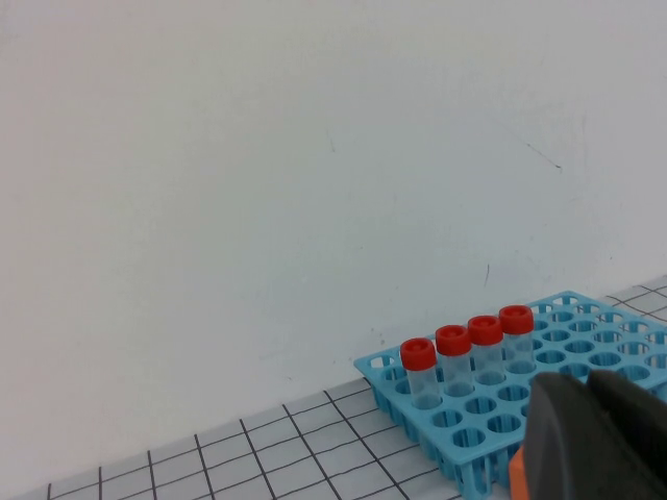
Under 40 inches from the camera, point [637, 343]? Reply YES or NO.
YES

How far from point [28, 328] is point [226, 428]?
That's roughly 8.2 inches.

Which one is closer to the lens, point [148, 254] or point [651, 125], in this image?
Point [148, 254] is nearer.

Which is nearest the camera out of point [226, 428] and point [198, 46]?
Looks like point [198, 46].

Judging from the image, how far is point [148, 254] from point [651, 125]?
Estimated: 23.1 inches.

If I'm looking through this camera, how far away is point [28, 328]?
Estimated at 21.7 inches.

